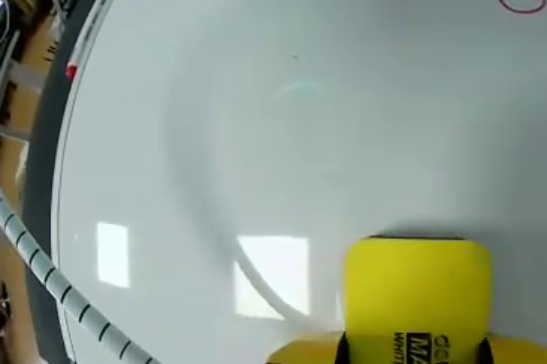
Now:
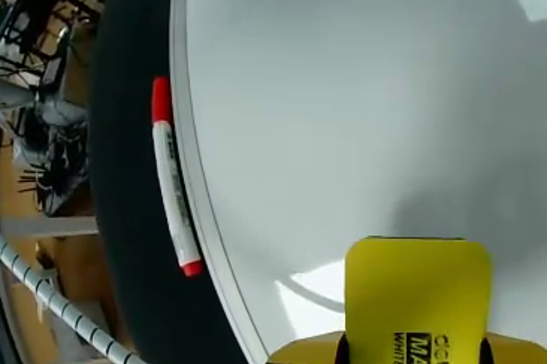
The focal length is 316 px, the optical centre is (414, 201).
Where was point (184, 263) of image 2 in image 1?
[69, 66]
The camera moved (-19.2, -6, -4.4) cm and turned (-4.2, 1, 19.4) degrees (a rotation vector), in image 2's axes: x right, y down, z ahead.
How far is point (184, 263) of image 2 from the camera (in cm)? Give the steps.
Same point in image 1: (69, 66)
Lens distortion: too large to triangulate
Depth ≈ 15.9 cm
